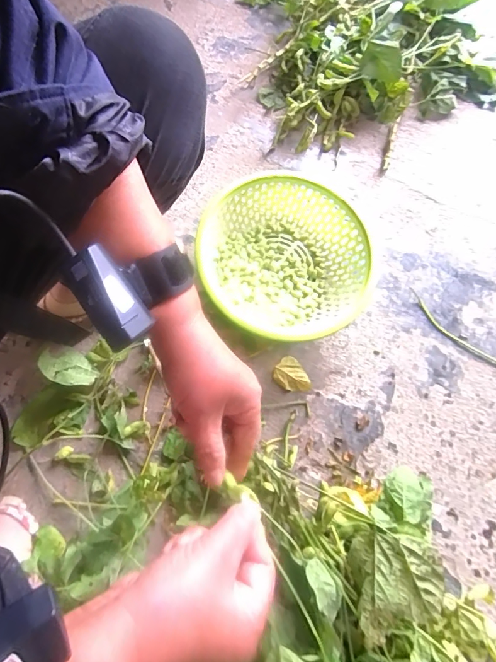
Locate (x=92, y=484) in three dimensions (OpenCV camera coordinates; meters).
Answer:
(-0.232, 0.214, 0.622)

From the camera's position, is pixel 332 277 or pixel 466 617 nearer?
pixel 466 617

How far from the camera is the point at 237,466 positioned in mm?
355

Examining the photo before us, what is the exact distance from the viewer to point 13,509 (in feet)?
1.839

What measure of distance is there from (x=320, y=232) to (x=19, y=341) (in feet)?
1.788

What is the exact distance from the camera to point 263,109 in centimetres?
80.5

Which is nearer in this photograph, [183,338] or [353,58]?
[183,338]

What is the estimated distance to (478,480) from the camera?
705 millimetres

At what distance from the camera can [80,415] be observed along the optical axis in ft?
2.077

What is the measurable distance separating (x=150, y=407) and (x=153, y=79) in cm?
48.2

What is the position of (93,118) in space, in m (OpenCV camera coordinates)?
(-0.104, -0.143, 0.242)

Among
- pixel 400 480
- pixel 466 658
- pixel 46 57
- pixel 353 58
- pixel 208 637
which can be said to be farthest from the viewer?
pixel 353 58

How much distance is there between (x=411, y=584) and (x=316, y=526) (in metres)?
0.114

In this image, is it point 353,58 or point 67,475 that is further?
point 353,58

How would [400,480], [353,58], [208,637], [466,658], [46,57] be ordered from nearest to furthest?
[46,57] < [208,637] < [466,658] < [400,480] < [353,58]

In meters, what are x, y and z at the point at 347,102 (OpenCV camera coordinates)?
(0.201, -0.470, 0.792)

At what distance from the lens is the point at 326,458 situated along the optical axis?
679mm

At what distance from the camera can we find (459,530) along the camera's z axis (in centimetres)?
68.7

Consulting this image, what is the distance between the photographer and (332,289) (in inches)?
28.56

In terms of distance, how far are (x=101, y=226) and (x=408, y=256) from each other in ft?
2.076

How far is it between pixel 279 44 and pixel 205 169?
0.351 meters

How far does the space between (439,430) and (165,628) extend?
564mm

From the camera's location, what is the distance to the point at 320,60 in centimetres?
78.7
